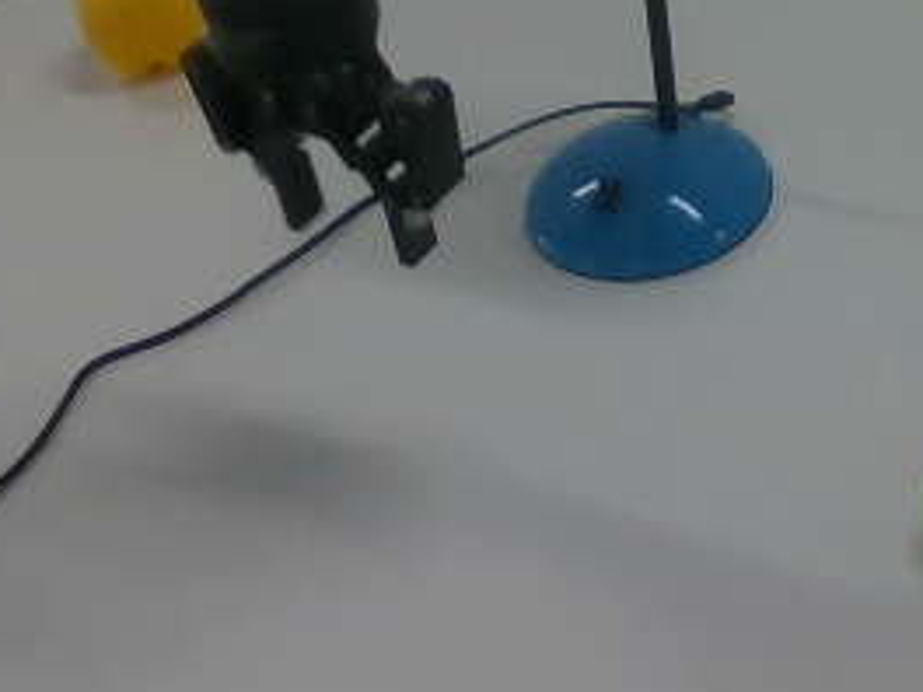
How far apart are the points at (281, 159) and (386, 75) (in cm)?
9.6
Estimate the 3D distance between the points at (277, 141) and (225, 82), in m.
0.04
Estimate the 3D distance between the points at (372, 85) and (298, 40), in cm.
4.6
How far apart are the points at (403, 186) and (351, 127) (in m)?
0.04
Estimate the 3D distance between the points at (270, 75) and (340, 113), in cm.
4.4
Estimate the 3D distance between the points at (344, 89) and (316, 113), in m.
0.02
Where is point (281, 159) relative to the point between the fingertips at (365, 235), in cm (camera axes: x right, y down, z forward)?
-3.7, -3.8, -1.4
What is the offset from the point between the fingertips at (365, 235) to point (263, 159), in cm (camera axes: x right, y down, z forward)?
-4.4, -3.8, -1.9
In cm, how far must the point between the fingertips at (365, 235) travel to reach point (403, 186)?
6.6
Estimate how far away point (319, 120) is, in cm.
94.3
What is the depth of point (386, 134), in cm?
97.0
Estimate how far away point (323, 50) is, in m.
0.91
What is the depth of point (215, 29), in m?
0.91
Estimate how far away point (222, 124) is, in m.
1.00
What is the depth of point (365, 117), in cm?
94.2
